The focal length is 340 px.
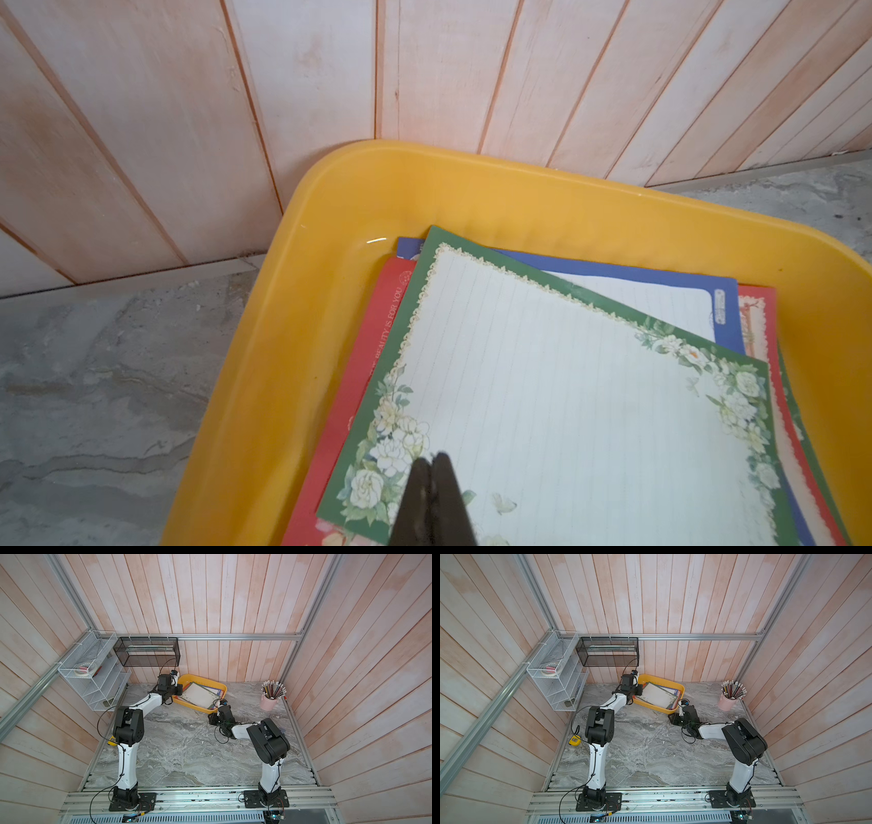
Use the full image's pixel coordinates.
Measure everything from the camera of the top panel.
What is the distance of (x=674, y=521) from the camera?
0.594 ft

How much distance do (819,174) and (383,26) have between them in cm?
49.6

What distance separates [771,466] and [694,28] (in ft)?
0.82

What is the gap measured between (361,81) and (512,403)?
0.591ft

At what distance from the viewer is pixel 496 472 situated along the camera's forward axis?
17.6 centimetres

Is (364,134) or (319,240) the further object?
(364,134)

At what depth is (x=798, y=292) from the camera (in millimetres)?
237

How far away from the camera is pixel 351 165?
185mm

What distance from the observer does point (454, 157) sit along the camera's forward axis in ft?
0.66

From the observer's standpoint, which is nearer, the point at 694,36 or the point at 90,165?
the point at 90,165

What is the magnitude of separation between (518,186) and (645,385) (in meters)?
0.14

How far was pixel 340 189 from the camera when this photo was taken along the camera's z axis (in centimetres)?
18.6

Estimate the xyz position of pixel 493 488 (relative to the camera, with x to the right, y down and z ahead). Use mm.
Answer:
(29, 101, 173)

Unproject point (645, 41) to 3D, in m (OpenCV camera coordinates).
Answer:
(0.126, -0.131, 0.210)

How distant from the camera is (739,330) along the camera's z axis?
0.24 m

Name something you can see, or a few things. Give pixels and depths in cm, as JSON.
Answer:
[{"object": "green-bordered sheet", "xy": [560, 384], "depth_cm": 20.3}]

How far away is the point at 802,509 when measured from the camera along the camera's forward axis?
0.20 metres

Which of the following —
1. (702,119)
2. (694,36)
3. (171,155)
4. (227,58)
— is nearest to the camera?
(227,58)
